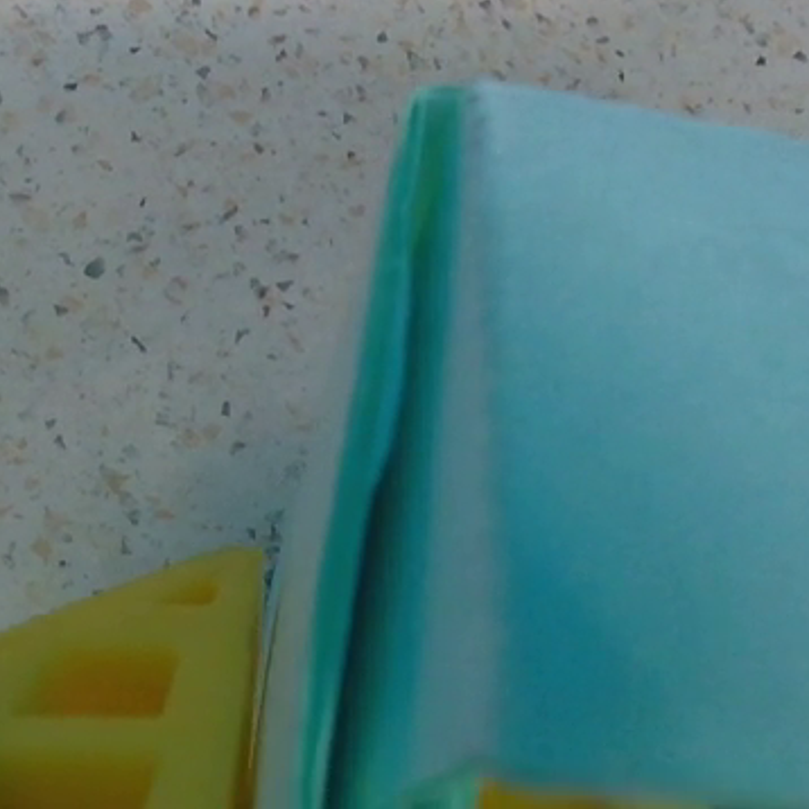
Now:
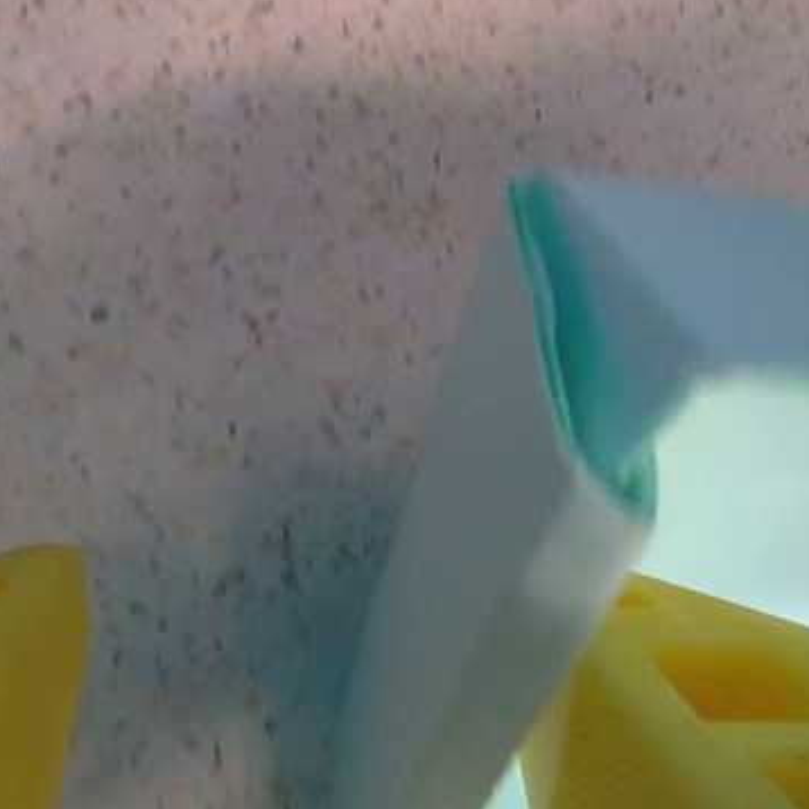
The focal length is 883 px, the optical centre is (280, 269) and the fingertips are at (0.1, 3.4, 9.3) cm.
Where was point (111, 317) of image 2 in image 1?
[112, 274]
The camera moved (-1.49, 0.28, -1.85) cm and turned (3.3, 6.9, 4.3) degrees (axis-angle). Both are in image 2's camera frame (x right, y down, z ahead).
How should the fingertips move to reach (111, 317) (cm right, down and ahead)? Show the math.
Same point in image 1: (112, 274)
Lens distortion: small
Corrected for the turn = (112, 274) rotated by (-3.3, -6.9, -4.3) degrees = (1, 343)
Parallax in x = 1 - 111 = -110 px
Pixels from centre = 1 - 280 = -279 px
Depth = (focal length * move right - pixels from centre * move ahead) / parallax = (883 * (-1.49) - (-279) * (-1.85)) / (-110) = (-1315.67 - 516.15) / (-110) = -1831.82 / (-110) = 16.7 cm
Right of the camera = (x - centre x) * depth / focal length = (111 - 280) * 16.7 / 883 = -3.2 cm
Down from the camera = (y - centre y) * depth / focal length = (317 - 269) * 16.7 / 883 = 0.9 cm
From the fingertips = (right, down, depth) - fingertips = (-3.2, 0.9, 16.7) - (0.1, 3.4, 9.3) = (-3.3, -2.5, 7.4) cm
Between the fingers? no
